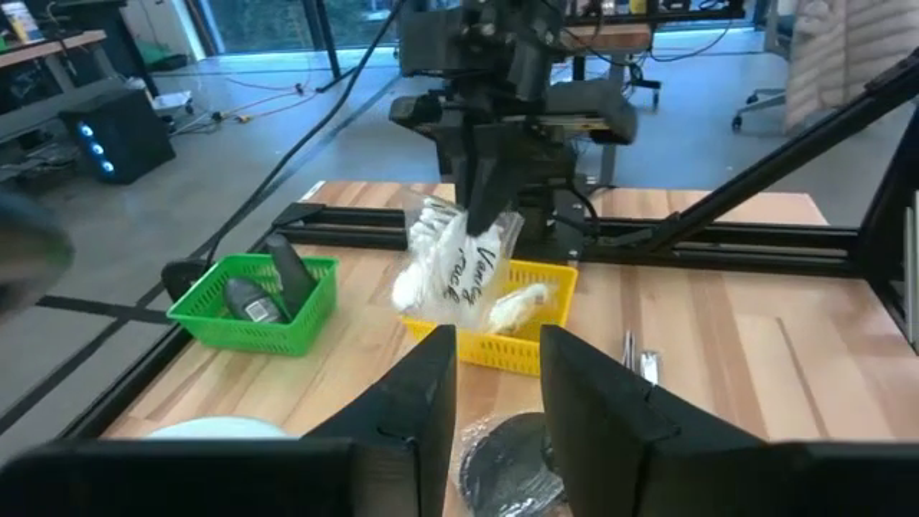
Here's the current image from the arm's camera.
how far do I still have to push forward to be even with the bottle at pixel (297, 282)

Around 35.0 centimeters forward.

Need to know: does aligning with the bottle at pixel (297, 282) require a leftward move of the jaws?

Yes.

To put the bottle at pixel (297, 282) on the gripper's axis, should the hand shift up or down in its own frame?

Go down.

